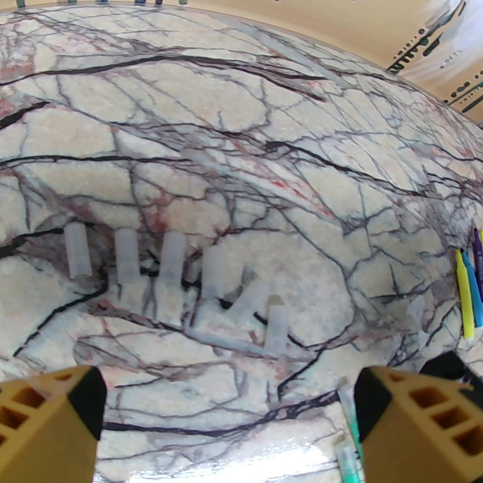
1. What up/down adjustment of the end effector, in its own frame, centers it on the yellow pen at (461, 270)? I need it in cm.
10.8 centimeters down
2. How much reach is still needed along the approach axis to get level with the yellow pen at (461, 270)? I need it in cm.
18.7 centimeters
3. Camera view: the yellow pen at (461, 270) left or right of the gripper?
right
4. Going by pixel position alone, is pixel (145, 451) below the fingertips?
yes
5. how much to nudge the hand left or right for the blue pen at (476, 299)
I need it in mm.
344 millimeters right
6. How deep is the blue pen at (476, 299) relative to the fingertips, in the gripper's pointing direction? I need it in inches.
6.4 inches
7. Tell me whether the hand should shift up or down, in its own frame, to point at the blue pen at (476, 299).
down
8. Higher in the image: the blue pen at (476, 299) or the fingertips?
the blue pen at (476, 299)
